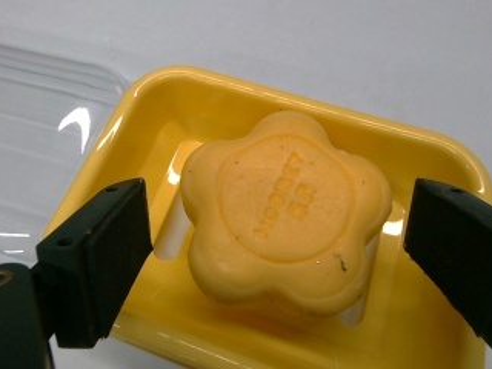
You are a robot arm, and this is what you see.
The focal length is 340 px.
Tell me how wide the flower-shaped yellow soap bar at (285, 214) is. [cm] 6.0cm
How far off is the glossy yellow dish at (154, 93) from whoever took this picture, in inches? 4.8in
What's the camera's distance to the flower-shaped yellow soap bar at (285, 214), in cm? 9.1cm
